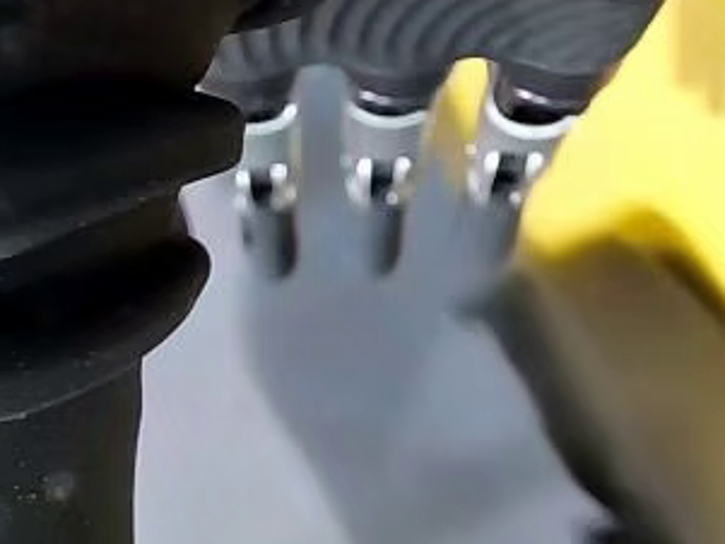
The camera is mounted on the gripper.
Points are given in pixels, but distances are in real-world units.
Work out how far the point at (468, 1) is from the point at (234, 121).
About 1.5 in.

Taking depth into account, what's the distance between the point at (54, 18) and the point at (560, 128)?
About 4.6 in.

distance camera the point at (54, 18)
About 1.9 in.

What depth would a depth sensor at the camera report for the point at (71, 444)?
About 2.6 in.

depth of the point at (237, 148)
About 2.7 in.

How far into the scene is the point at (560, 128), counting from the camera?
About 5.9 in.

Tell me the distance from the camera to the point at (468, 1).
About 3.6 in.

Quick one: depth of the point at (234, 121)?
About 2.7 in.

